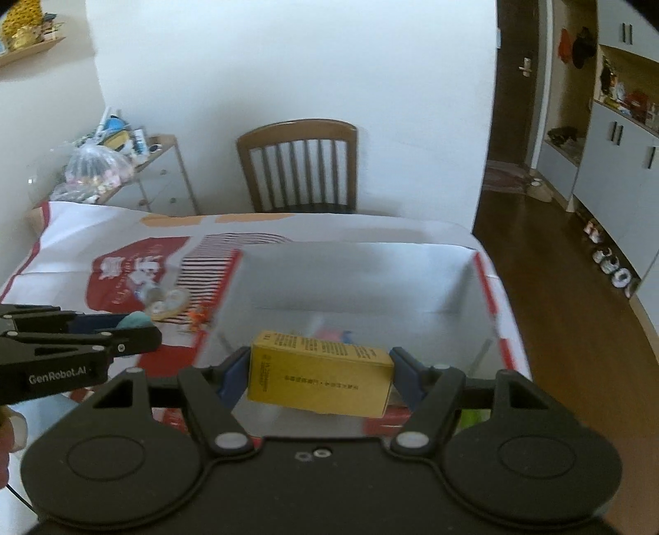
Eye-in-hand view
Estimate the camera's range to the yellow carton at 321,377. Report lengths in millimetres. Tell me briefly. 125 mm, roughly.
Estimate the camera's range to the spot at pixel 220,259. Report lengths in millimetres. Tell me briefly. 478 mm, roughly.
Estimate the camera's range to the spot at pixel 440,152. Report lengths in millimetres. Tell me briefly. 1056 mm, roughly.
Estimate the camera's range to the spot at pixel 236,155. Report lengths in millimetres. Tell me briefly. 1156 mm, roughly.
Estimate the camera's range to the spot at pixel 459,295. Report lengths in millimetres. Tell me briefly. 357 mm, roughly.
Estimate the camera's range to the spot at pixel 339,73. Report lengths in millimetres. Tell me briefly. 895 mm, roughly.
